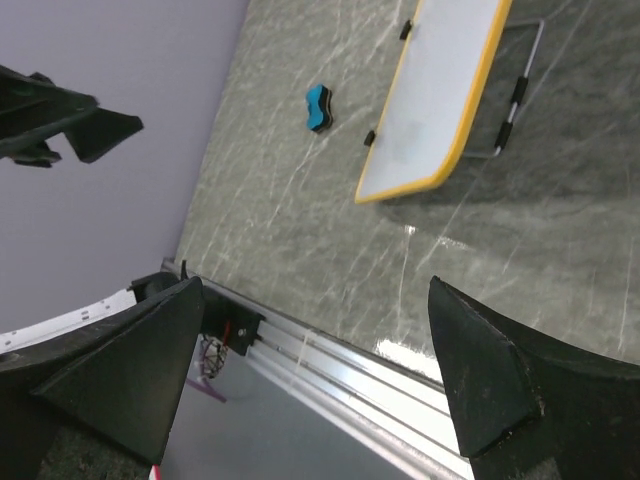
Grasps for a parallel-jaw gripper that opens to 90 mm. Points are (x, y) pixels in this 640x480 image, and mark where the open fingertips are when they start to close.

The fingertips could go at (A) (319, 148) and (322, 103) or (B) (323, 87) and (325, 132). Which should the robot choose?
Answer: B

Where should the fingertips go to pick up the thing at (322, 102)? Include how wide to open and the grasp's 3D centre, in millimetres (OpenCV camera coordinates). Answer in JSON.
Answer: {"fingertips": [[324, 133], [327, 85]], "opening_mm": 85, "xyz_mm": [-3, -199, 605]}

